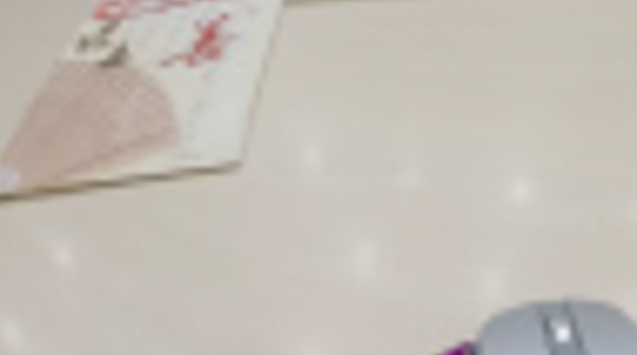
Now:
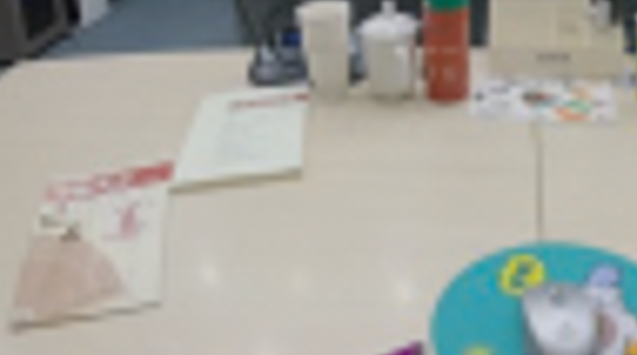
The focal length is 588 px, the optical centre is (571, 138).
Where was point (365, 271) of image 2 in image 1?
out of view
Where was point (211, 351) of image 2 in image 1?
[336, 262]
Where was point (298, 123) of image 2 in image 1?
out of view
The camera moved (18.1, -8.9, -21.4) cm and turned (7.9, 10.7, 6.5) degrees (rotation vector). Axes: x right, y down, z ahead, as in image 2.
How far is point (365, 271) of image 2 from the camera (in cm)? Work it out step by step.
Match in image 1: out of view, so can't triangulate
Estimated depth ≈ 52.9 cm
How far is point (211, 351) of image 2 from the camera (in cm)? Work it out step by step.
Match in image 1: (336, 262)
Lens distortion: too large to triangulate
Estimated depth ≈ 41.4 cm
